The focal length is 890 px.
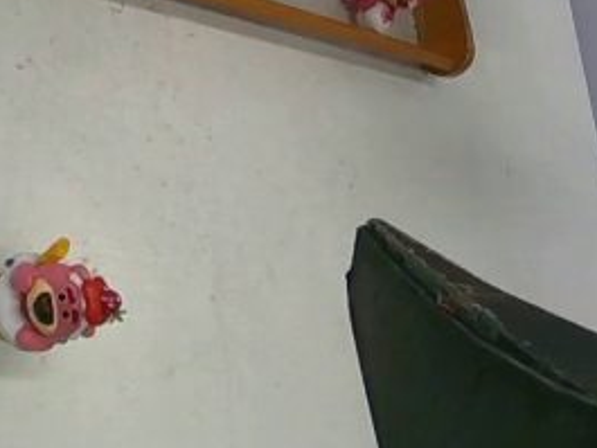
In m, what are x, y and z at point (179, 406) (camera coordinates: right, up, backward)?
(-0.062, -0.092, -0.459)

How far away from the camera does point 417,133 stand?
694 mm

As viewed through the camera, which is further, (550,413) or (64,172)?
(64,172)

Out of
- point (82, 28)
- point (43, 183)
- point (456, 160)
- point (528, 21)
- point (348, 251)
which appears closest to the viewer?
point (43, 183)

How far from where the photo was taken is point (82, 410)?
1.352ft

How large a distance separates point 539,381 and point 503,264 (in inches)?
26.67

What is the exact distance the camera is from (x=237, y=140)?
533 mm

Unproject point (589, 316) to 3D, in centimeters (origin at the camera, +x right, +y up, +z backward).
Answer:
(25.1, -7.8, -84.8)

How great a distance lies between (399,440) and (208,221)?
378mm

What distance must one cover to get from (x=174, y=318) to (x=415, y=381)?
14.08 inches

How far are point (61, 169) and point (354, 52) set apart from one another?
28.7 cm

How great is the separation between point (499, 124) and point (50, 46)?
18.48 inches

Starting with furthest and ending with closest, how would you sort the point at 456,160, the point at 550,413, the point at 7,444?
1. the point at 456,160
2. the point at 7,444
3. the point at 550,413

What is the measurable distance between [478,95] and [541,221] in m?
0.13

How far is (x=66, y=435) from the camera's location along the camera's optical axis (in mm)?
403

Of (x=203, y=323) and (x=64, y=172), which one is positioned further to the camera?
(x=203, y=323)

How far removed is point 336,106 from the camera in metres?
0.62

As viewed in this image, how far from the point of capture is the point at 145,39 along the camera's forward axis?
48.7 cm

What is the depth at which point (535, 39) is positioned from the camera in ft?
2.95

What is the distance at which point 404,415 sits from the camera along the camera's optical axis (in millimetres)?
126

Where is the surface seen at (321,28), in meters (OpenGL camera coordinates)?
(0.014, 0.128, -0.582)

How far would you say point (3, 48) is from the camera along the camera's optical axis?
1.349ft

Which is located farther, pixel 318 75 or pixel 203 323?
pixel 318 75
